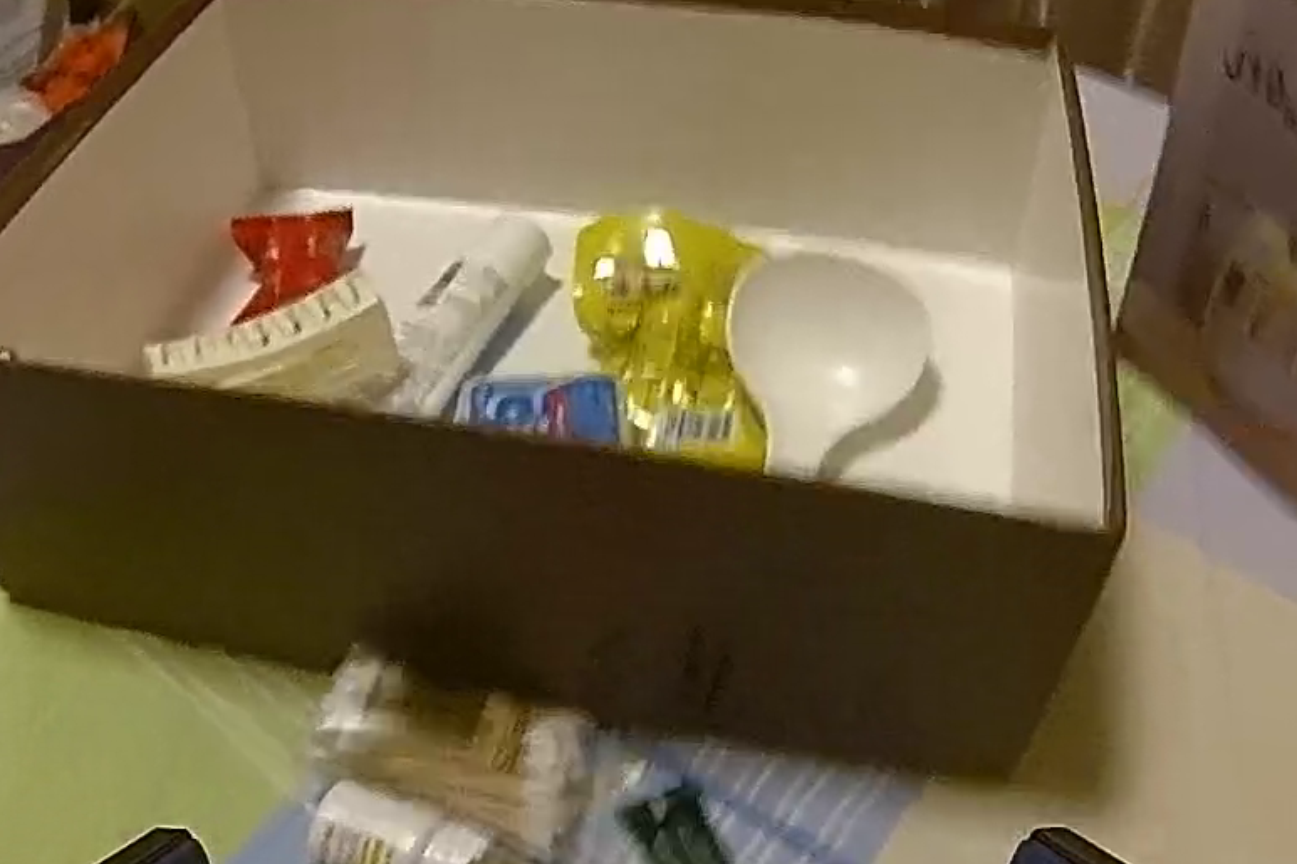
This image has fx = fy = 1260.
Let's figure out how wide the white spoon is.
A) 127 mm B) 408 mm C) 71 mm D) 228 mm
C
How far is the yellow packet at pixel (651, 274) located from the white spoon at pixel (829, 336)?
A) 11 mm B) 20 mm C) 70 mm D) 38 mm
C
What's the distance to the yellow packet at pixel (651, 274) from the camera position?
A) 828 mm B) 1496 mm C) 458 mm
C
